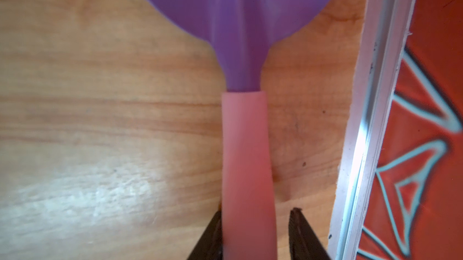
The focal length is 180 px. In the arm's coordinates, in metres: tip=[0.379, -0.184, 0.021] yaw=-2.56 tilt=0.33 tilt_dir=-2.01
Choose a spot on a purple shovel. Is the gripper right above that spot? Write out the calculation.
Purple shovel: pixel (240, 0)
Spot straight below the gripper: (259, 220)
Offset right in the image ~ -0.009 m
Offset up in the image ~ 0.092 m
Image right, in the arm's axes = (cos(yaw), sin(yaw)) = (cos(-2.56), sin(-2.56)) = (-0.836, -0.549)
Image up, in the arm's axes = (-sin(yaw), cos(yaw)) = (0.549, -0.836)
Move = offset right * image right + offset up * image up = -0.009 * (-0.836, -0.549) + 0.092 * (0.549, -0.836) = (0.058, -0.072) m
New position = tip + move = (0.379, -0.184) + (0.058, -0.072) = (0.437, -0.256) m
Length of the move = sqrt(0.058**2 + (-0.072)**2) = 0.092 m
Lined up (within 0.02 m)? 0.092 >= 0.02, so no
